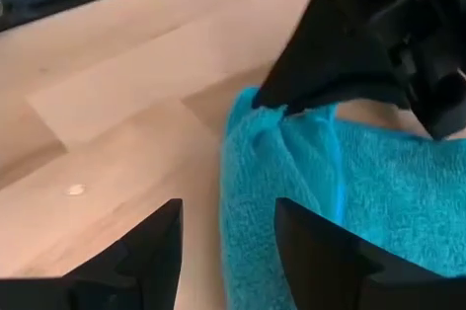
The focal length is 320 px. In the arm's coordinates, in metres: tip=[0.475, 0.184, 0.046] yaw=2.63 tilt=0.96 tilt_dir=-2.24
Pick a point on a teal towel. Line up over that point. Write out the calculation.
Teal towel: at (374, 205)
Where the gripper would land: (198, 254)
Error right in the picture ≈ 0.091 m
Error up in the picture ≈ 0.027 m
Picture right, in the arm's axes = (cos(yaw), sin(yaw)) = (cos(2.63), sin(2.63)) = (-0.872, 0.490)
Picture up, in the arm's axes = (-sin(yaw), cos(yaw)) = (-0.490, -0.872)
Move = error right · picture right + error up · picture up = 0.091 · (-0.872, 0.490) + 0.027 · (-0.490, -0.872) = (-0.093, 0.021) m
New position = tip + move = (0.475, 0.184) + (-0.093, 0.021) = (0.382, 0.205) m
Distance to move = √((-0.093)² + 0.021²) = 0.095 m
Lined up already (within 0.02 m)? 0.095 ≥ 0.02, so no
